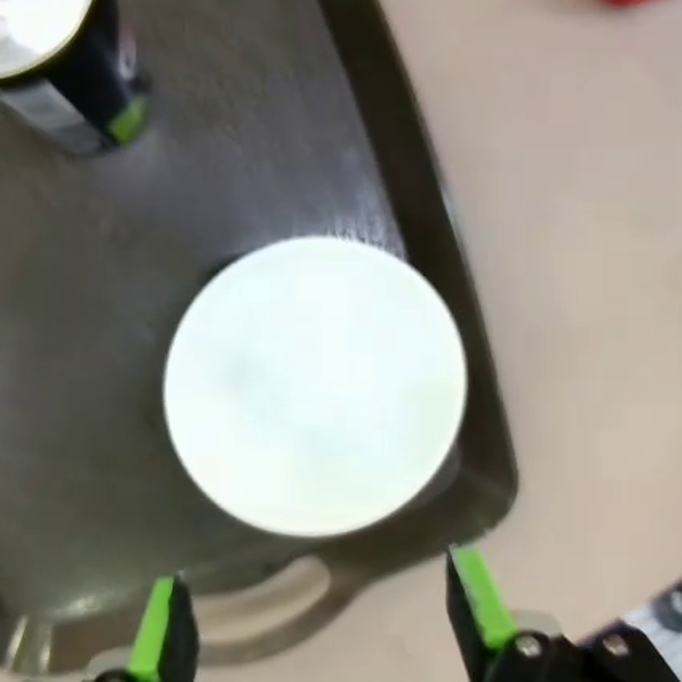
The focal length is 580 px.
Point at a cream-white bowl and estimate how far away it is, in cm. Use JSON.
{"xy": [315, 385], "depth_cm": 20.8}
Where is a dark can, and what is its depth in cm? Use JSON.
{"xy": [32, 51], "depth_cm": 11.8}
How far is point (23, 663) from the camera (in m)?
0.247
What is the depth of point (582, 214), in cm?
27.0
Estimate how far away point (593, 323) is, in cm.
28.0
